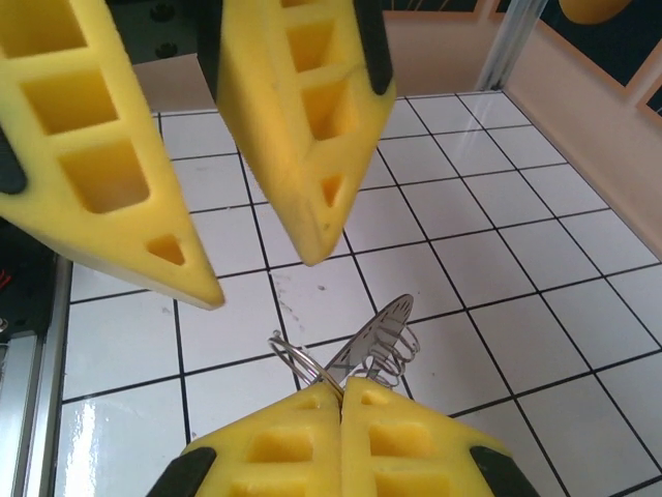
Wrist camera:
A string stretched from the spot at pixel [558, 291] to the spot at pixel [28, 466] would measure 54.6 cm.
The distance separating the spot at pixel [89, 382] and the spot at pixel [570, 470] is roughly 43.4 cm.
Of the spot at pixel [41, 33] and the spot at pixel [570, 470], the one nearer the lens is the spot at pixel [41, 33].
